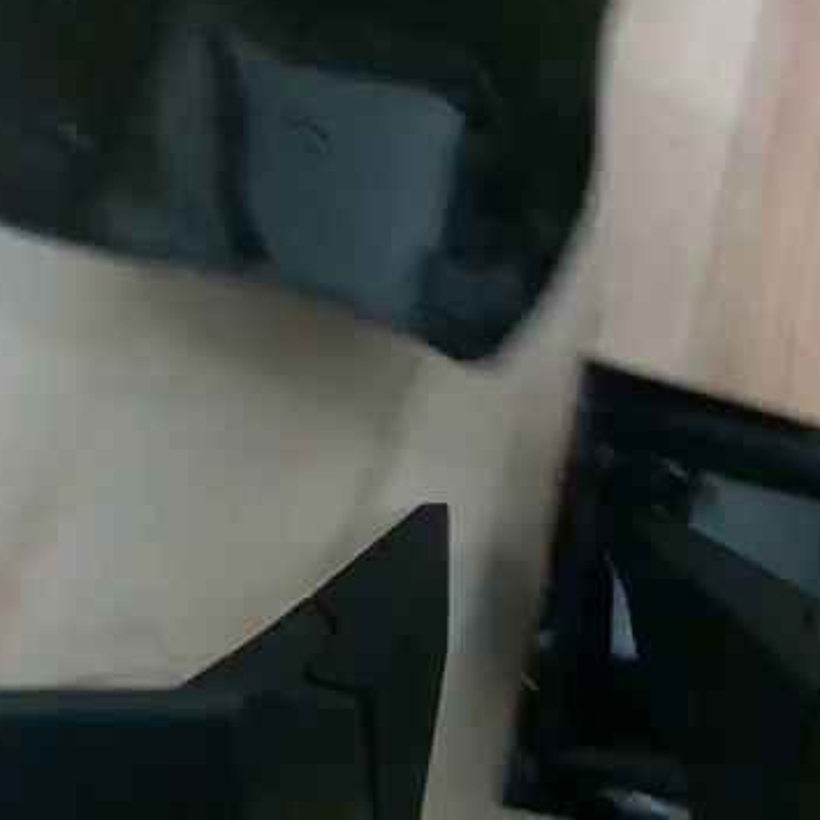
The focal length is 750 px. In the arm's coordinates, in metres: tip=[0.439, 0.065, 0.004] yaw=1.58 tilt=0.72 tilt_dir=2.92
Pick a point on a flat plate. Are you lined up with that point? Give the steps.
Flat plate: pixel (772, 529)
Going straight down, the gripper lands at: (525, 545)
Error right in the picture ≈ 0.038 m
Error up in the picture ≈ 0.003 m
Picture right, in the arm's axes = (cos(yaw), sin(yaw)) = (cos(1.58), sin(1.58)) = (-0.009, 1.000)
Picture up, in the arm's axes = (-sin(yaw), cos(yaw)) = (-1.000, -0.009)
Move = error right × picture right + error up × picture up = 0.038 × (-0.009, 1.000) + 0.003 × (-1.000, -0.009) = (-0.003, 0.038) m
New position = tip + move = (0.439, 0.065) + (-0.003, 0.038) = (0.436, 0.103) m
Length of the move = √((-0.003)² + 0.038²) = 0.038 m
Lined up (within 0.02 m)? 0.038 ≥ 0.02, so no
